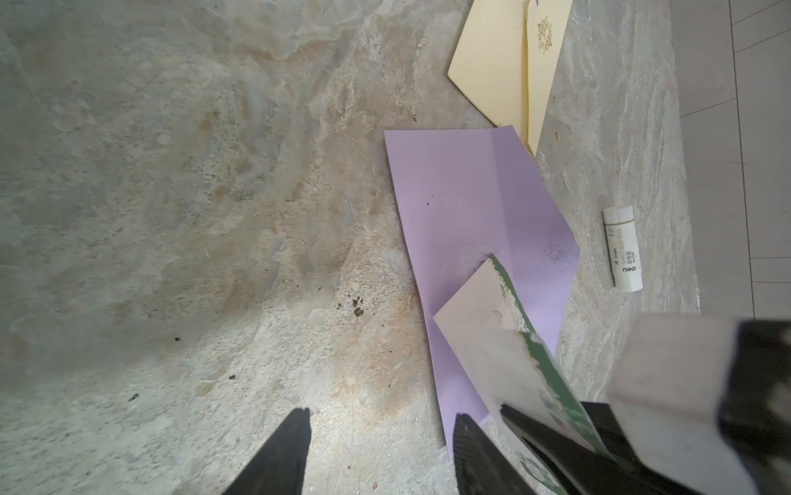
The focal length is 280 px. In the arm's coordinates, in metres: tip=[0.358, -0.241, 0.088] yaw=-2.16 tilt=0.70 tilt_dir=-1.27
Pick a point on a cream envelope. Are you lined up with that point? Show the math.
Cream envelope: at (504, 62)
Where the gripper would land if lowered straight down: (315, 362)
Error right in the picture ≈ 0.158 m
Error up in the picture ≈ 0.220 m
Picture right, in the arm's axes = (cos(yaw), sin(yaw)) = (cos(-2.16), sin(-2.16)) = (-0.556, -0.831)
Picture up, in the arm's axes = (-sin(yaw), cos(yaw)) = (0.831, -0.556)
Move = error right * picture right + error up * picture up = 0.158 * (-0.556, -0.831) + 0.220 * (0.831, -0.556) = (0.095, -0.254) m
Goal = tip + move = (0.358, -0.241) + (0.095, -0.254) = (0.453, -0.495) m
Length of the move = sqrt(0.095^2 + (-0.254)^2) = 0.271 m
Lined up (within 0.02 m)? 0.271 >= 0.02, so no
